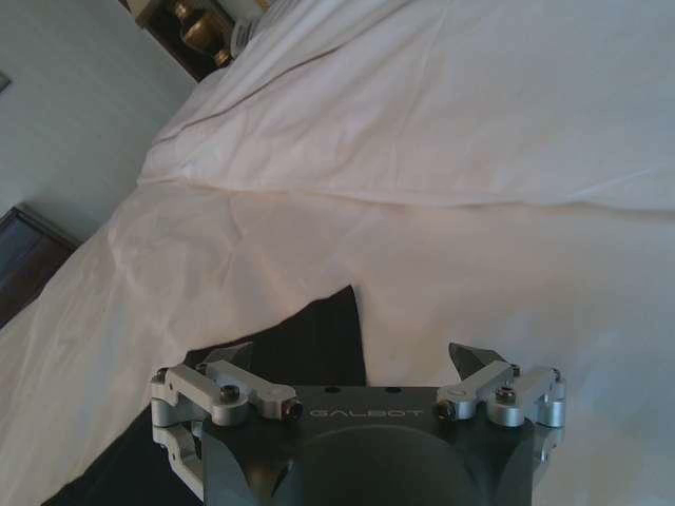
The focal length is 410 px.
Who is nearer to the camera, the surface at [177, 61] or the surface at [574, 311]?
surface at [574, 311]
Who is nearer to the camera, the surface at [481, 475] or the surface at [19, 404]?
surface at [481, 475]
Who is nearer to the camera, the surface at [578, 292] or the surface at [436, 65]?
surface at [578, 292]
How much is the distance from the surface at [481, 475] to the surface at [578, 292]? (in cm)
14
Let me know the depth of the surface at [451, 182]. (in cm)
27
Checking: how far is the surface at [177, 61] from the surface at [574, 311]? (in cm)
358
